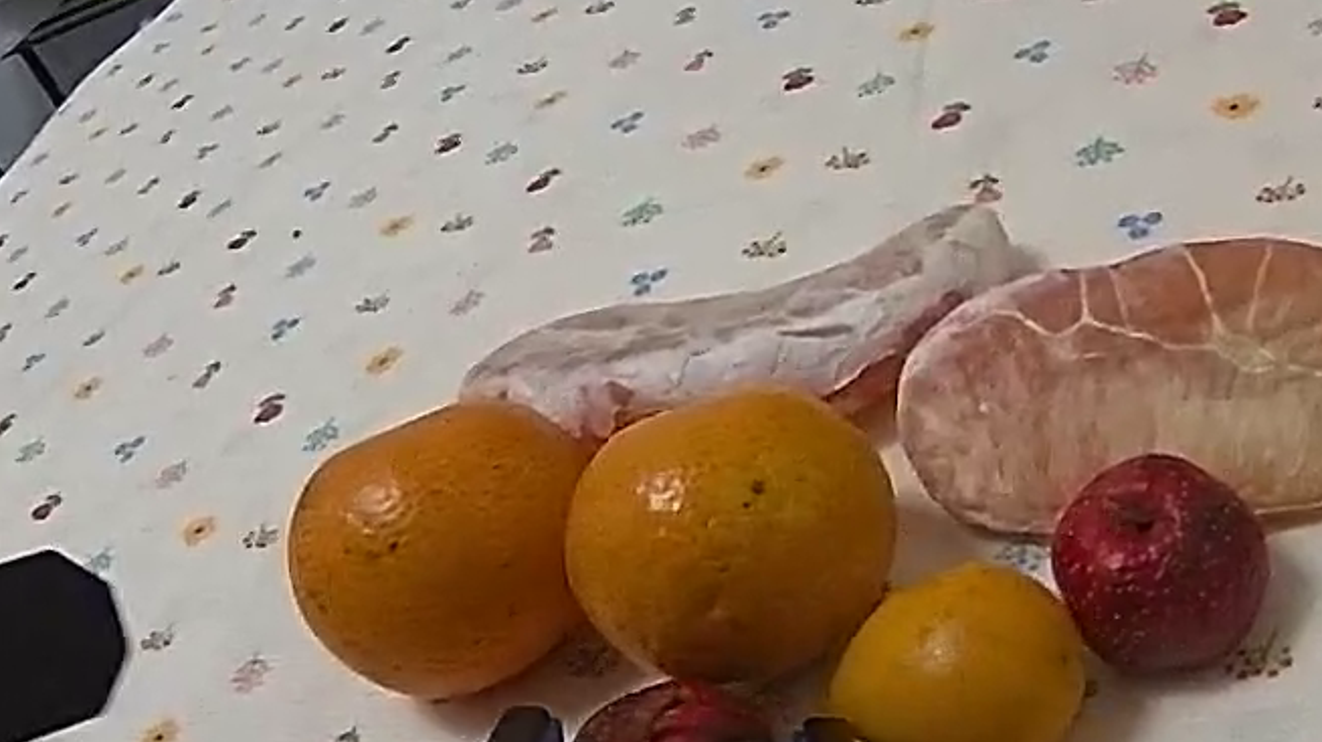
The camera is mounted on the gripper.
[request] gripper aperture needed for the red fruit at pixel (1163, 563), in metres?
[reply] 0.023 metres
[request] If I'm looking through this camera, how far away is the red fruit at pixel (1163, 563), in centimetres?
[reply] 15.6 centimetres
